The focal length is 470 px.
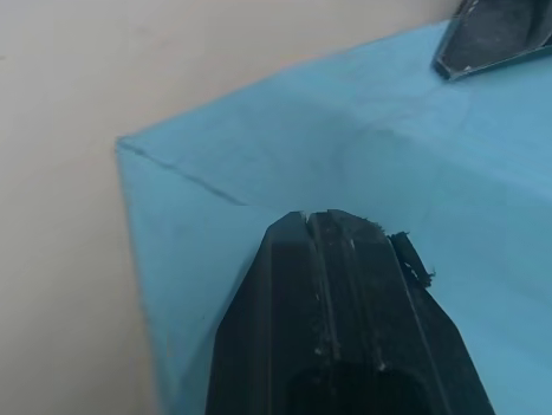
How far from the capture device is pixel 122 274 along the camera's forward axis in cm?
9.5

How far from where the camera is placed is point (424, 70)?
11.4 centimetres

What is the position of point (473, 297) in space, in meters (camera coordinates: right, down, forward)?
(0.039, 0.018, 0.093)

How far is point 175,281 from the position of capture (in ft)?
0.29

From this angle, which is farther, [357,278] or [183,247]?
[183,247]

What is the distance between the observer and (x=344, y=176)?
102mm

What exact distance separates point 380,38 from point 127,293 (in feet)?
0.29

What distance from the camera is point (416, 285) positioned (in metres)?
0.07

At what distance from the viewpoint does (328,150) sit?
104 millimetres

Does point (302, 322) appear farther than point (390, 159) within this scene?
No

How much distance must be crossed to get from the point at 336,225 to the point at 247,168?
0.098 ft

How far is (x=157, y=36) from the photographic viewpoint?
0.13 m

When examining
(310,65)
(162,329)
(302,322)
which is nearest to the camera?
(302,322)

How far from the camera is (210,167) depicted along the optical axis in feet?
0.33

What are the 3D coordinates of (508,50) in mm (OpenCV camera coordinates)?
(57, -39, 112)

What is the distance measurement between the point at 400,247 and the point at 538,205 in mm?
46

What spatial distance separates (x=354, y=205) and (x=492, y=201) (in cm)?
3.2

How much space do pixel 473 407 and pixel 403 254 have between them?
0.03m

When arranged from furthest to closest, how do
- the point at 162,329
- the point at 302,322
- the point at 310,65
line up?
1. the point at 310,65
2. the point at 162,329
3. the point at 302,322

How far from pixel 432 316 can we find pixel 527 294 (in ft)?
0.13

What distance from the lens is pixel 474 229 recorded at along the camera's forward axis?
100 millimetres

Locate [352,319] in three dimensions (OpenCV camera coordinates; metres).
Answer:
(0.010, 0.015, 0.061)

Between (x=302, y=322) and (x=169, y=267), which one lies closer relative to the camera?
(x=302, y=322)
